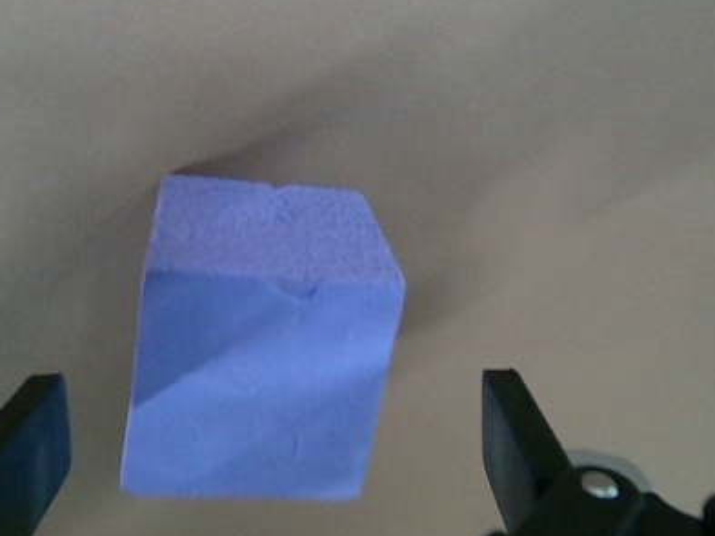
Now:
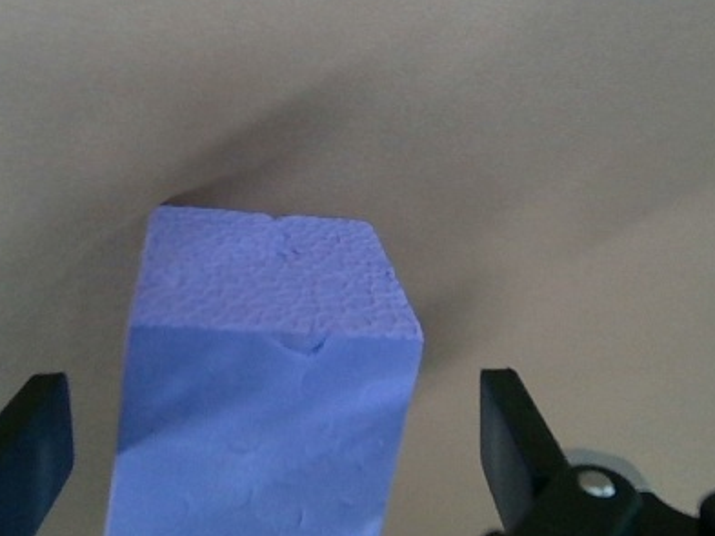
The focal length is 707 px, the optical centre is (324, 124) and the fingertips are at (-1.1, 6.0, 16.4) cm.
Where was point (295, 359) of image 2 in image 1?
[291, 303]
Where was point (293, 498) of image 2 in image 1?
[290, 430]
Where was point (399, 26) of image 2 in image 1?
[388, 12]
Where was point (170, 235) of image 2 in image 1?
[179, 199]
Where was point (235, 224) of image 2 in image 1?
[238, 191]
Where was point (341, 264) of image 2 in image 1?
[333, 225]
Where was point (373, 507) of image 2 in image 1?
[361, 438]
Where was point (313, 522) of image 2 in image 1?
[307, 451]
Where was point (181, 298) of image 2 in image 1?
[190, 249]
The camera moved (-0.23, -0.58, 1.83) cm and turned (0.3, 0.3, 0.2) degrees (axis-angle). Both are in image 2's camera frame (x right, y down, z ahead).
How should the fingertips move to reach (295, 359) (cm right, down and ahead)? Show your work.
In image 1: (291, 303)
Lens distortion: small
Without the rotation = (291, 303) rotated by (-0.3, -0.3, -0.2) degrees = (288, 307)
Disparity in y = 307 - 359 = -52 px
Pixels from centre = 307 - 124 = 183 px
Depth = (focal length · move down - pixels from centre · move ahead) / disparity = (707 · (-0.58) - 183 · 1.83) / (-52) = (-410.06 - 334.89) / (-52) = -744.95 / (-52) = 14.3 cm
Right of the camera = (x - centre x) · depth / focal length = (295 - 324) · 14.3 / 707 = -0.6 cm
Down from the camera = (y - centre y) · depth / focal length = (359 - 124) · 14.3 / 707 = 4.8 cm
Offset = (right, down, depth) - fingertips = (-0.6, 4.8, 14.3) - (-1.1, 6.0, 16.4) = (0.5, -1.2, -2.1) cm
Between the fingers? maybe
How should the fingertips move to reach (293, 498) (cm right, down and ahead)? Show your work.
In image 1: (290, 430)
Lens distortion: small
Without the rotation = (290, 430) rotated by (-0.3, -0.3, -0.2) degrees = (287, 435)
Disparity in y = 435 - 498 = -63 px
Pixels from centre = 435 - 124 = 311 px
Depth = (focal length · move down - pixels from centre · move ahead) / disparity = (707 · (-0.58) - 311 · 1.83) / (-63) = (-410.06 - 569.13) / (-63) = -979.19 / (-63) = 15.5 cm
Right of the camera = (x - centre x) · depth / focal length = (293 - 324) · 15.5 / 707 = -0.7 cm
Down from the camera = (y - centre y) · depth / focal length = (498 - 124) · 15.5 / 707 = 8.2 cm
Offset = (right, down, depth) - fingertips = (-0.7, 8.2, 15.5) - (-1.1, 6.0, 16.4) = (0.4, 2.2, -0.9) cm
Between the fingers? no
